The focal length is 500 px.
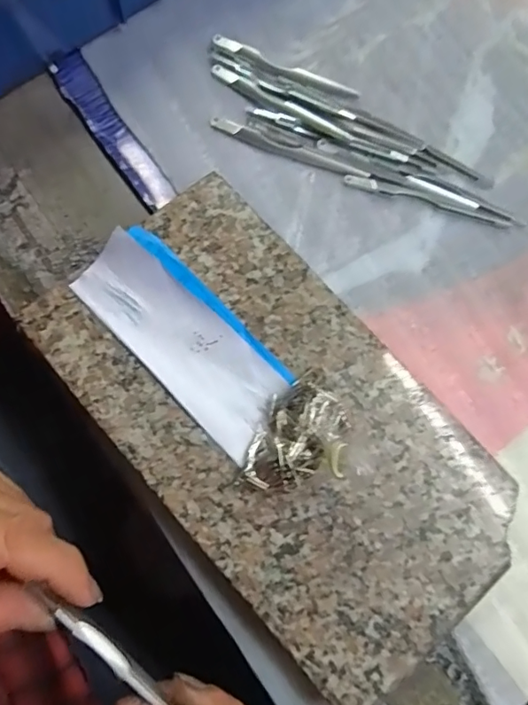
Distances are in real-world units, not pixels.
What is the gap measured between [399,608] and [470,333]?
15.3cm

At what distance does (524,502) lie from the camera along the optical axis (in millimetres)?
272

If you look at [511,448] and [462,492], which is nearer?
[462,492]

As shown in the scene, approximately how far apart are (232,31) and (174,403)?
0.255 m

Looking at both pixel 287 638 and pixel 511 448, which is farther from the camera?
pixel 511 448

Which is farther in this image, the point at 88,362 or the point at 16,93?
the point at 16,93

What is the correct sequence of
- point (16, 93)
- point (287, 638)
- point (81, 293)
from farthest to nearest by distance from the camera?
point (16, 93) → point (81, 293) → point (287, 638)

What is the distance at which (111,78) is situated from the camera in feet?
1.032

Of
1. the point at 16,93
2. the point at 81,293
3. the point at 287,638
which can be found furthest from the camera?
the point at 16,93

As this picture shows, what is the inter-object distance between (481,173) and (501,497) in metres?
0.198

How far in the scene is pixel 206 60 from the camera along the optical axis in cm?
32.0

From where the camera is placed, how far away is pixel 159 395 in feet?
0.790

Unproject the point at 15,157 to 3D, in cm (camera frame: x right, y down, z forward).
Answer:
(-15.5, -12.1, 29.9)

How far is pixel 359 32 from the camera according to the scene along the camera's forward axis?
339 mm

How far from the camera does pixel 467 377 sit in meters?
0.285

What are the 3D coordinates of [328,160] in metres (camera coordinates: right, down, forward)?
(0.039, -0.119, 0.309)

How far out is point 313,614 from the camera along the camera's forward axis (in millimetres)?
224

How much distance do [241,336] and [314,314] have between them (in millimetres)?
41

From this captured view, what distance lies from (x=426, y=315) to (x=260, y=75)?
0.186m

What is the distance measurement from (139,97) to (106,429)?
8.38 inches

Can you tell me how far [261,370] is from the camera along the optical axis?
24.5 cm

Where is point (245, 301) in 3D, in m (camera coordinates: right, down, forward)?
(-0.010, -0.027, 0.256)

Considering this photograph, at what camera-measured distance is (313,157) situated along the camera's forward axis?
1.014 ft
